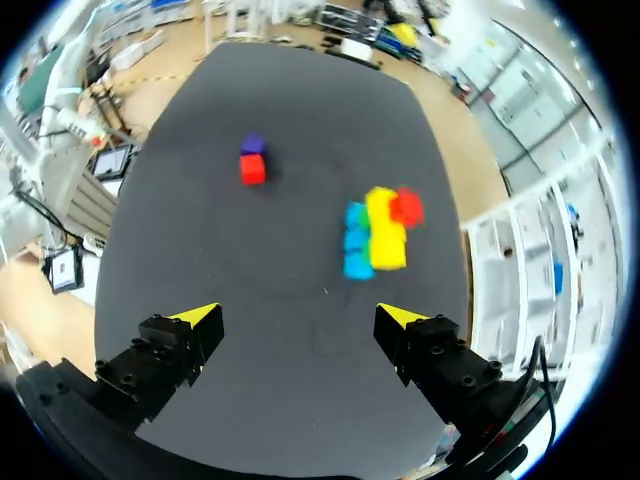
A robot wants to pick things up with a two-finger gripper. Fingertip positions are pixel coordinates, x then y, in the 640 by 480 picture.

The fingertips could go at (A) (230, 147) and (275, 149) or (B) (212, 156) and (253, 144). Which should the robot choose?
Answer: A

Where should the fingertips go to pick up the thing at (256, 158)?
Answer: [[235, 163], [268, 162]]

